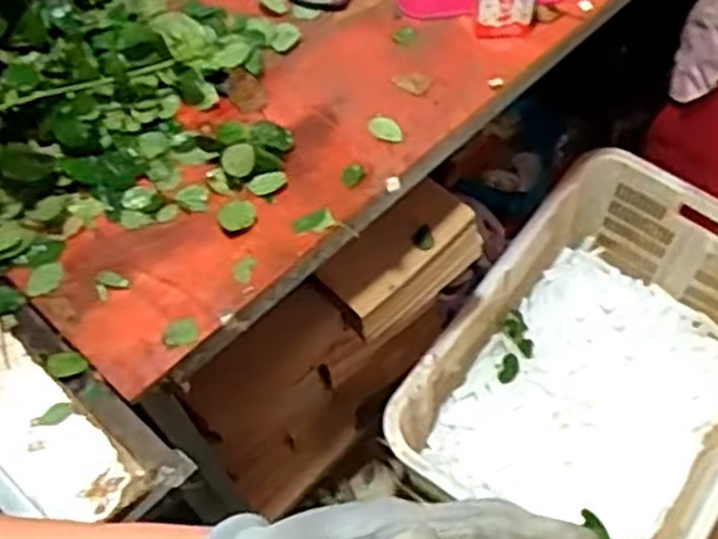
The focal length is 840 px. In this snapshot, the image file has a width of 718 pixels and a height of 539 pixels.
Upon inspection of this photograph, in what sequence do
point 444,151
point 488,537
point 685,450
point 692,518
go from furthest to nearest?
1. point 685,450
2. point 692,518
3. point 444,151
4. point 488,537

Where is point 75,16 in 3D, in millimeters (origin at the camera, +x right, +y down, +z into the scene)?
(-287, -257, 903)

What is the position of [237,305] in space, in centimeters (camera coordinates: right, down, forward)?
(-11.3, 3.5, 80.7)

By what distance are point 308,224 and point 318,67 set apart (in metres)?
0.206

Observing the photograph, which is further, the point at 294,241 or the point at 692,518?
the point at 692,518

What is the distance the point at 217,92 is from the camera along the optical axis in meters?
0.906

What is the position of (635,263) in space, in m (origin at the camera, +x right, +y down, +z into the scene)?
(0.526, -0.012, 1.547)

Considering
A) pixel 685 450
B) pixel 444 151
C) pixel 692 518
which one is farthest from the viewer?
pixel 685 450

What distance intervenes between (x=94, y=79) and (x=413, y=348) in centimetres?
66.4

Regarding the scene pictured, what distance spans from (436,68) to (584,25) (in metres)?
0.195

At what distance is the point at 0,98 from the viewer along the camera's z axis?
0.820 meters

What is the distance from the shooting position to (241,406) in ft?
3.272

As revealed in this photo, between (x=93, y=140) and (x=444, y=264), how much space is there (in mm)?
431

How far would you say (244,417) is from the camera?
1.012 m

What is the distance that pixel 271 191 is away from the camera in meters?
0.863

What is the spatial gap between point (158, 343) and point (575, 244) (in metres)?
0.959

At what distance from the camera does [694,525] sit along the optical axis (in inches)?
44.13

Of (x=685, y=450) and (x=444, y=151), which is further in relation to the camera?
(x=685, y=450)

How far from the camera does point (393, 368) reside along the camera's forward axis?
4.320ft

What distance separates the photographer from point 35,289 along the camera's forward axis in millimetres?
829

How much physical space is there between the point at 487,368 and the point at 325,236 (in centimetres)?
63.8

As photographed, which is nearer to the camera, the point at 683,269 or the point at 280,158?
the point at 280,158

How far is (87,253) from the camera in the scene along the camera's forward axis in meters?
0.838
